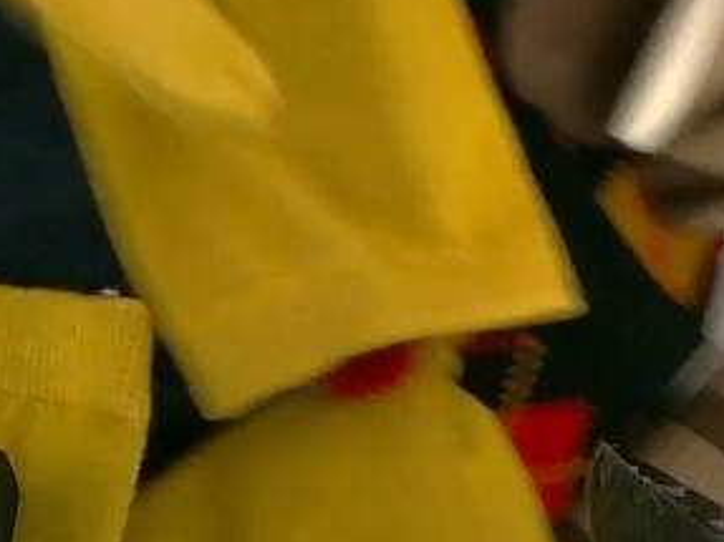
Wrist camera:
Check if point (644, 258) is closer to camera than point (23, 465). no
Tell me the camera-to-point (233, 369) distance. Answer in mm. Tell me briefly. 147 millimetres or so.
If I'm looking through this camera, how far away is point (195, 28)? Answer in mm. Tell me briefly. About 150 millimetres.
